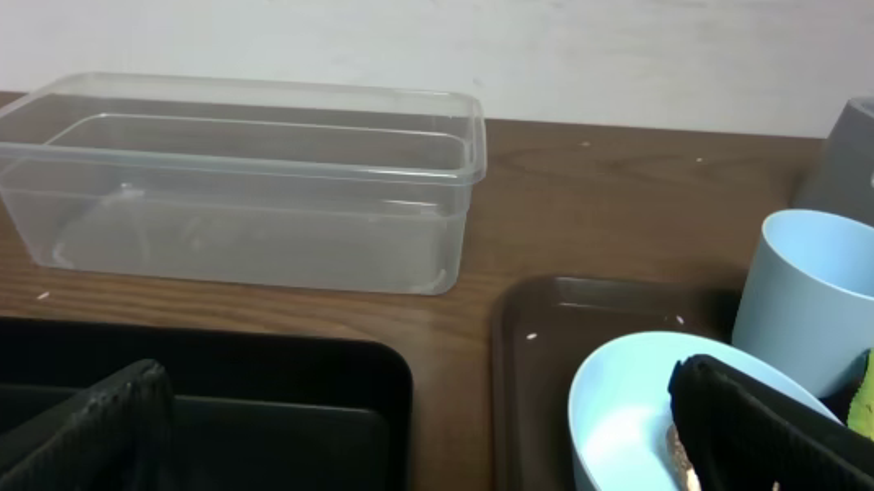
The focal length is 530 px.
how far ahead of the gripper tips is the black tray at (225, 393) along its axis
13.2cm.
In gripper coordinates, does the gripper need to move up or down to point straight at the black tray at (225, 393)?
Down.
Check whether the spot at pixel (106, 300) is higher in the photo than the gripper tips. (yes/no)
Yes.
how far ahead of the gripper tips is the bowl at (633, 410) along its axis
12.4cm.
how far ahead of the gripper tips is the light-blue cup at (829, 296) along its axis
13.1cm.
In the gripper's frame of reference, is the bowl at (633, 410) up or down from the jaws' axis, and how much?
14.4cm down.
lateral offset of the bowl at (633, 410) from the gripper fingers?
10.8cm right.
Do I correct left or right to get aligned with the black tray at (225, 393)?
Left.
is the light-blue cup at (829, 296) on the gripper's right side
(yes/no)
Yes.
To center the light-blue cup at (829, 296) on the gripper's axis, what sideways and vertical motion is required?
19.1cm right, 7.8cm down.
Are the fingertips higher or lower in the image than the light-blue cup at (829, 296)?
Lower.
